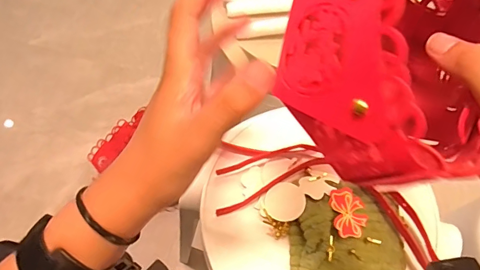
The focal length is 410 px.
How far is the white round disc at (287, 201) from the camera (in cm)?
43.2
